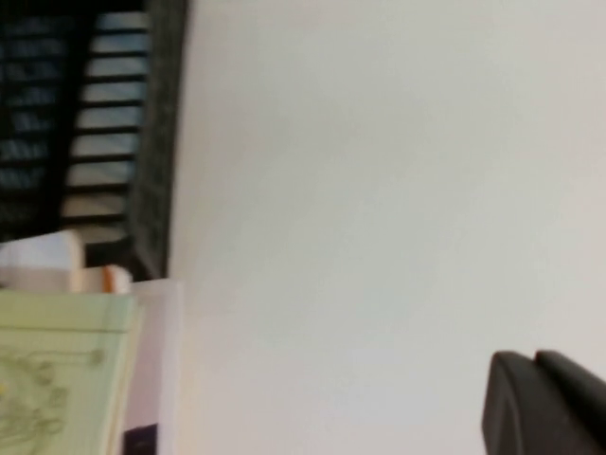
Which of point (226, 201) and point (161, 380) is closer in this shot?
point (161, 380)

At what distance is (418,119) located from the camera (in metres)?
0.443

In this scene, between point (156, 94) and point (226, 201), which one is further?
point (226, 201)

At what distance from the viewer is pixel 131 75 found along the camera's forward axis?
1.403 feet

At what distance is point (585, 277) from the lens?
0.395 metres

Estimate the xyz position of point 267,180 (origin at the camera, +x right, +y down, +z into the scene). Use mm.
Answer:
(-25, -44, 421)

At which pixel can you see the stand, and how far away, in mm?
(95, 123), 411 mm

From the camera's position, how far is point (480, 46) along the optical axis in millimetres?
472

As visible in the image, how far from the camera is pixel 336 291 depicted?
388 millimetres

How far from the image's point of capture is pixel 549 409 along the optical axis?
0.091 meters

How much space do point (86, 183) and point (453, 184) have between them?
0.258 m

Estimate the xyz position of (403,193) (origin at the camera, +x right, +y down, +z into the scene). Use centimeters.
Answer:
(7.5, -3.4, 41.8)

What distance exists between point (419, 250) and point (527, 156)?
0.114 m

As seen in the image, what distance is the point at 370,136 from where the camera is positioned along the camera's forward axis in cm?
43.7

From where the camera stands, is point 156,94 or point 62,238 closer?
point 62,238

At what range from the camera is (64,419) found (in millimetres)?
233

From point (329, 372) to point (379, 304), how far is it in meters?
0.056

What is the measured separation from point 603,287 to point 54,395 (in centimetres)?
34.4
